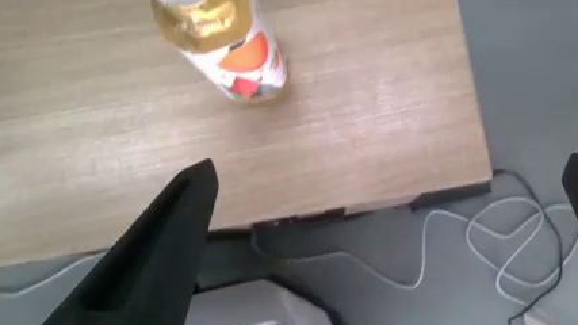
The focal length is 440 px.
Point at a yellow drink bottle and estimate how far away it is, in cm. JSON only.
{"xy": [214, 20], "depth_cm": 27.2}
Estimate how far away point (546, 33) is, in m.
1.197
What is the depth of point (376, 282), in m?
1.149
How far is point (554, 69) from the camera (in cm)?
118.1
